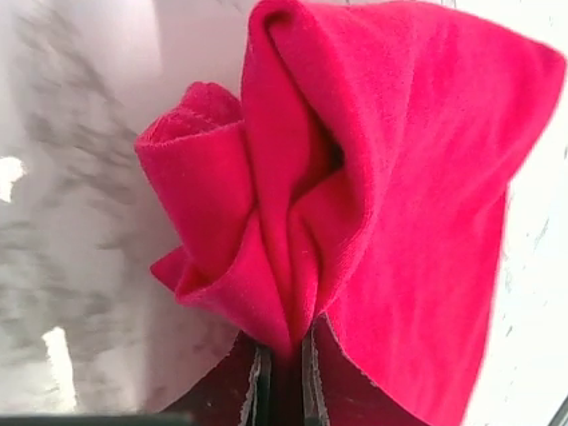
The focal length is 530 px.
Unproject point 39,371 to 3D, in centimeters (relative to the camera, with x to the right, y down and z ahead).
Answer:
(-6.6, 4.3, 13.8)

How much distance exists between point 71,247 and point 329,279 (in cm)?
7.0

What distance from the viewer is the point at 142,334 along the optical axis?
0.16 metres

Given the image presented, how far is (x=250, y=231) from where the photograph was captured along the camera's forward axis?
0.11 m

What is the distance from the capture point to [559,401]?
2.096 ft

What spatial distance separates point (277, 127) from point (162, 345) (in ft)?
0.29

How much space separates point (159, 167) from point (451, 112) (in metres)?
0.13

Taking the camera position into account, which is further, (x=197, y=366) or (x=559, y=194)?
(x=559, y=194)

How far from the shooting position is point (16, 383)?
0.441 ft

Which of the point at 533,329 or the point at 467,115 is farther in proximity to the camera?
the point at 533,329

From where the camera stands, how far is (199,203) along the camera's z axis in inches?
4.46

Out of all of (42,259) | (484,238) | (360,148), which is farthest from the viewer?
(484,238)

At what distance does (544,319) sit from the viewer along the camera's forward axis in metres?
0.49

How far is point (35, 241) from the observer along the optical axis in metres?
0.13

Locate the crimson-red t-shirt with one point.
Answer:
(393, 184)

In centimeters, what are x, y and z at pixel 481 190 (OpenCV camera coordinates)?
(9.2, -1.0, 24.2)

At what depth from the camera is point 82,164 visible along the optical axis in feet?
0.45

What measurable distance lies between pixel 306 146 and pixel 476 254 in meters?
0.18
